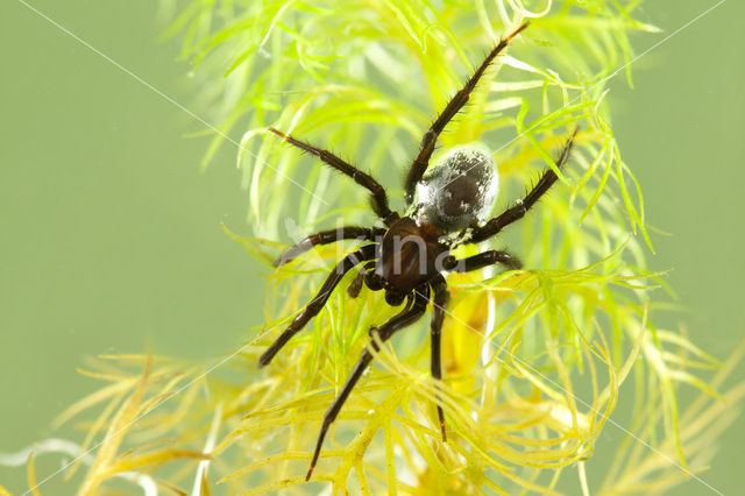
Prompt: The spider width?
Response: 0.019 meters

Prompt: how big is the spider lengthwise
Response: 0.034 meters

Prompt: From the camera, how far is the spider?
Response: 0.069 meters

